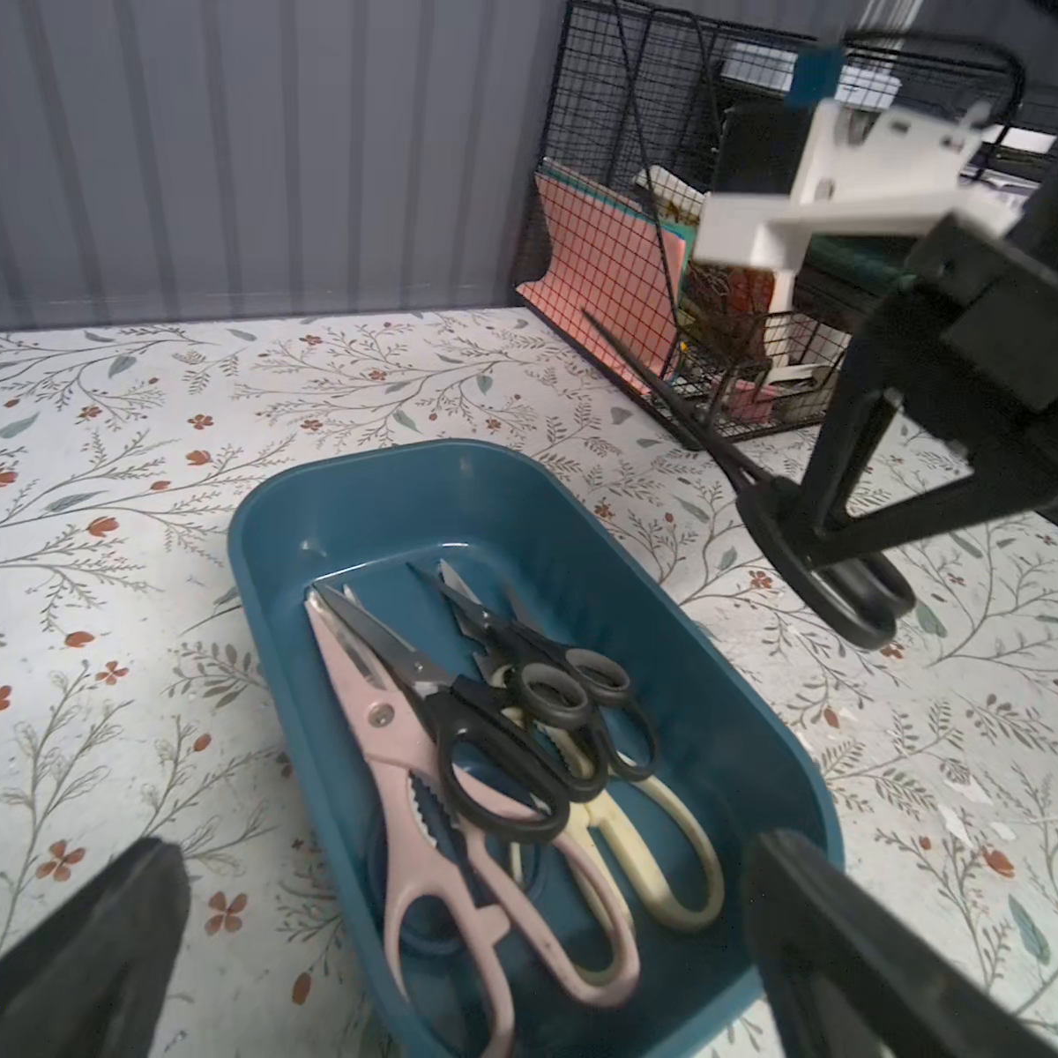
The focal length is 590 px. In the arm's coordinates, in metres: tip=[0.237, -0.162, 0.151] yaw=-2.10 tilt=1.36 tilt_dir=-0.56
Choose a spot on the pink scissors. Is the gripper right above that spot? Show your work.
Pink scissors: pixel (398, 747)
Spot straight below the gripper: (423, 1011)
Error right in the image: about -0.011 m
Error up in the image: about 0.092 m
Image right, in the arm's axes = (cos(yaw), sin(yaw)) = (cos(-2.10), sin(-2.10)) = (-0.505, -0.863)
Image up, in the arm's axes = (-sin(yaw), cos(yaw)) = (0.863, -0.505)
Move = error right * image right + error up * image up = -0.011 * (-0.505, -0.863) + 0.092 * (0.863, -0.505) = (0.085, -0.037) m
New position = tip + move = (0.237, -0.162) + (0.085, -0.037) = (0.322, -0.199) m
Distance to move = sqrt(0.085^2 + (-0.037)^2) = 0.093 m
Lined up (within 0.02 m)? 0.093 >= 0.02, so no
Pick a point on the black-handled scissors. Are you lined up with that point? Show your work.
Black-handled scissors: pixel (456, 703)
Spot straight below the gripper: (423, 1011)
Error right in the image: about 0.011 m
Error up in the image: about 0.107 m
Image right, in the arm's axes = (cos(yaw), sin(yaw)) = (cos(-2.10), sin(-2.10)) = (-0.505, -0.863)
Image up, in the arm's axes = (-sin(yaw), cos(yaw)) = (0.863, -0.505)
Move = error right * image right + error up * image up = 0.011 * (-0.505, -0.863) + 0.107 * (0.863, -0.505) = (0.087, -0.064) m
New position = tip + move = (0.237, -0.162) + (0.087, -0.064) = (0.324, -0.226) m
Distance to move = sqrt(0.087^2 + (-0.064)^2) = 0.108 m
Lined up (within 0.02 m)? 0.108 >= 0.02, so no
